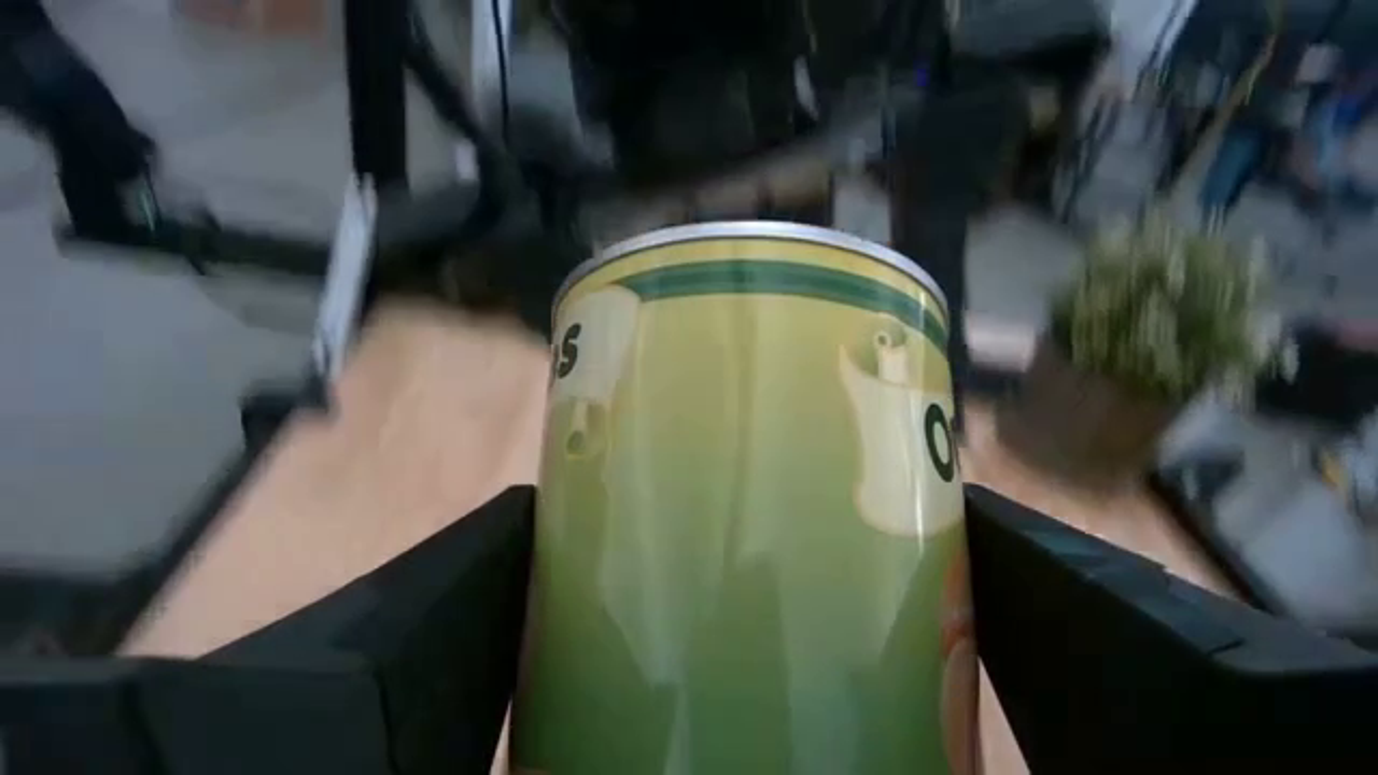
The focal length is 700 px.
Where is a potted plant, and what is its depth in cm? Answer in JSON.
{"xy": [1155, 336], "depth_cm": 51.9}
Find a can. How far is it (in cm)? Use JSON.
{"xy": [754, 642], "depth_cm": 7.2}
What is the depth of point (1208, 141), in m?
3.771
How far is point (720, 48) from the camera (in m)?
0.167
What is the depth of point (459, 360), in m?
0.588
